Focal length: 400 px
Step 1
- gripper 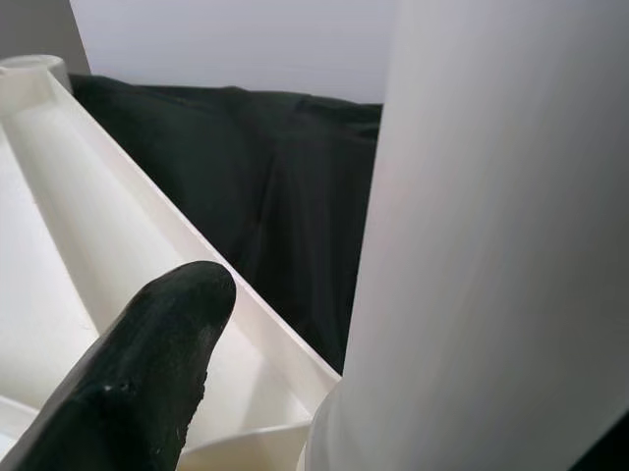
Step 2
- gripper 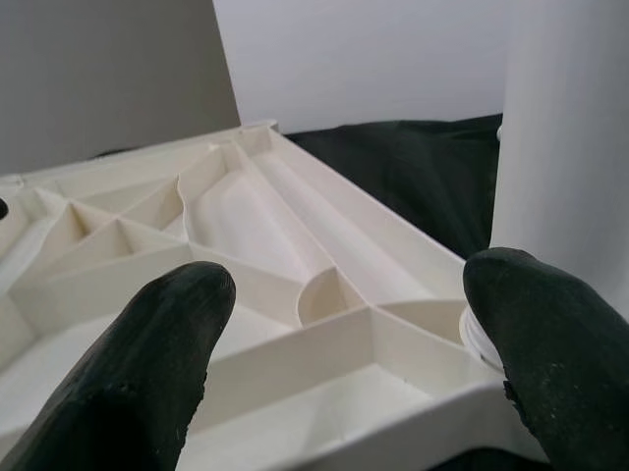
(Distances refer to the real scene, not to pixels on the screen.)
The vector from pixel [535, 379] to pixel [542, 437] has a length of 1 cm.
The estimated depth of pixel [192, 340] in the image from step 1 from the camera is 7 cm.
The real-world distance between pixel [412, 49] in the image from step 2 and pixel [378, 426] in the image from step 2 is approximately 48 cm.
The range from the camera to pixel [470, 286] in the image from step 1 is 7 cm.
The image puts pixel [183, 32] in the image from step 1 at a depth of 40 cm.
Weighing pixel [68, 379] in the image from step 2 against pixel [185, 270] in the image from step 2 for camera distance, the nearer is pixel [68, 379] in the image from step 2.
